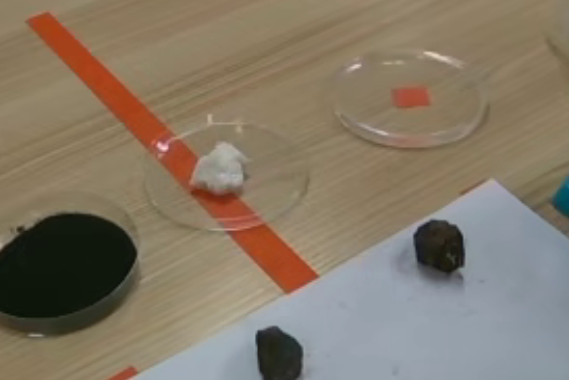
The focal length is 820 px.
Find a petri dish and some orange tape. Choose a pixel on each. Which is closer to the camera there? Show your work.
Petri dish: at (414, 98), depth ≈ 49.5 cm
Orange tape: at (266, 248), depth ≈ 41.9 cm
Compare the depths: 41.9 < 49.5
Closer: orange tape
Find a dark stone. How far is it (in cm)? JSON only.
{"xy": [279, 356], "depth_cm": 35.2}
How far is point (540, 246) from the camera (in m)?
0.402
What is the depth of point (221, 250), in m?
0.421
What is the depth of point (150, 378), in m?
0.368
